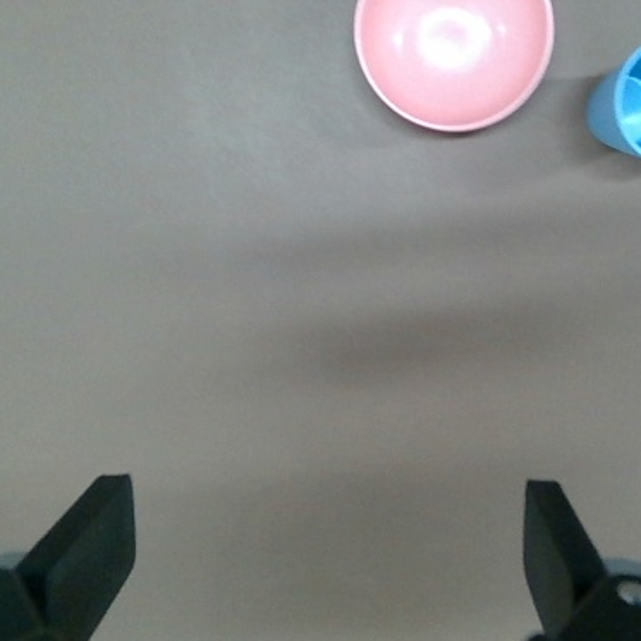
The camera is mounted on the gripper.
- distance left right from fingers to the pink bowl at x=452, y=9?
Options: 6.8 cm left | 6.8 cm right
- 6.8 cm right
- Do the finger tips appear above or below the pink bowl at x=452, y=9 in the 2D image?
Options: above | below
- below
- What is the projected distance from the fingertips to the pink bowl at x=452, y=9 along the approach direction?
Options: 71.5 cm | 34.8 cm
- 34.8 cm
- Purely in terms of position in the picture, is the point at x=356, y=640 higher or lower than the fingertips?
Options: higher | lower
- lower
